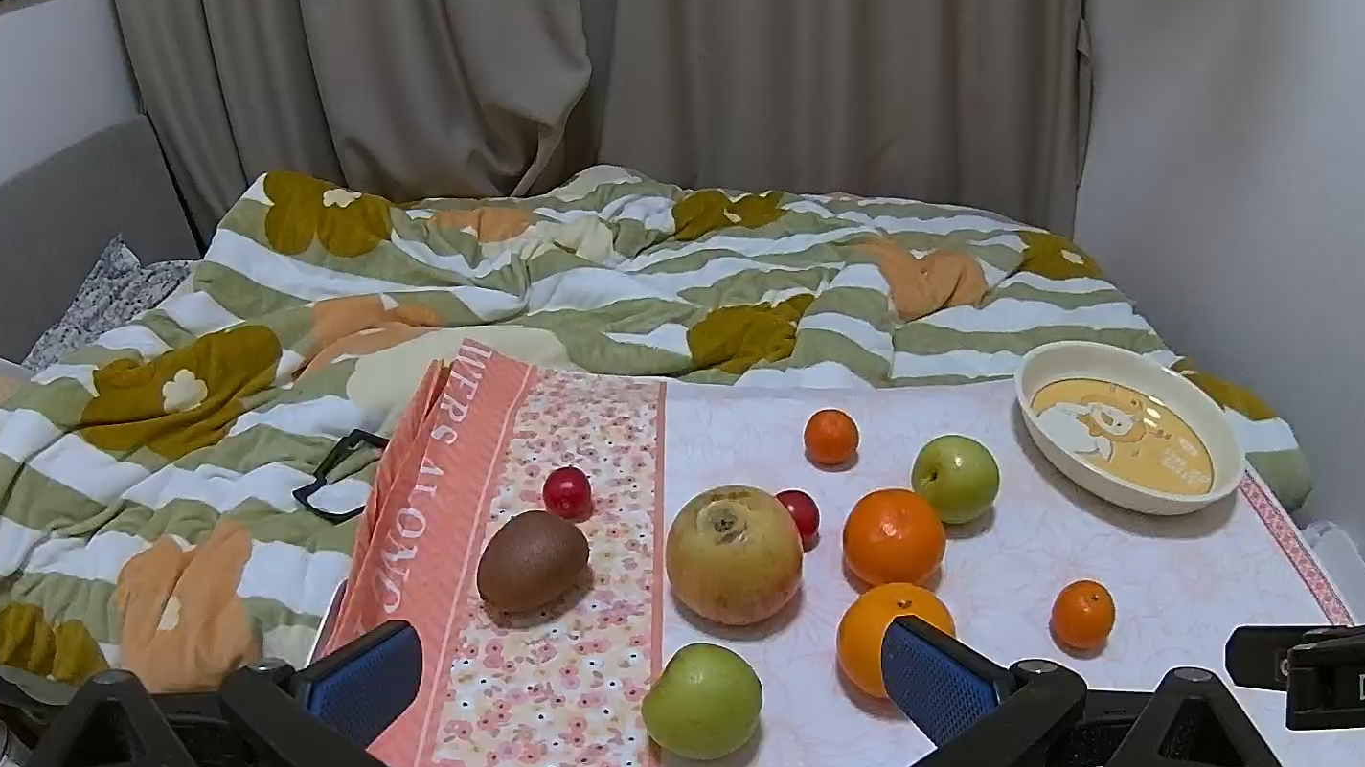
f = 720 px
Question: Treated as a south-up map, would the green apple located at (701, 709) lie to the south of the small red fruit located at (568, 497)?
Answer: no

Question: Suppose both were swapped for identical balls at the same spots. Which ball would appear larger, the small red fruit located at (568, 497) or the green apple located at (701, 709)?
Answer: the green apple

